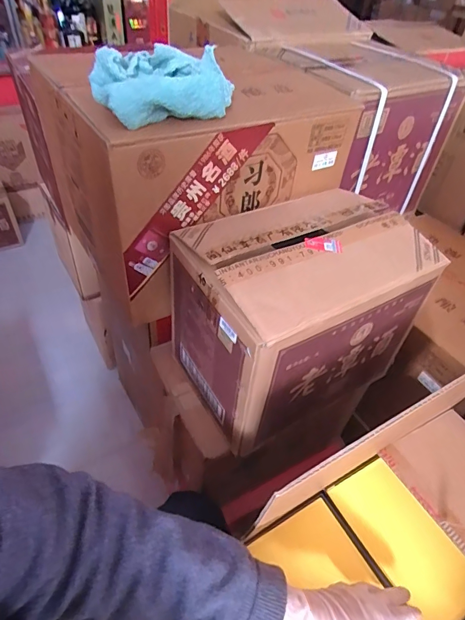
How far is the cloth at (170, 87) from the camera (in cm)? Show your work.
Endpoints: (91, 92), (233, 84)
Real size: about 17.2 cm
Size in the image = sqrt((233 - 91)^2 + (92 - 84)^2) = 142 px
Focal length: about 390 px
Distance = focal length * real size / size in the image = 390 * 17.2 / 142 = 47.2 cm
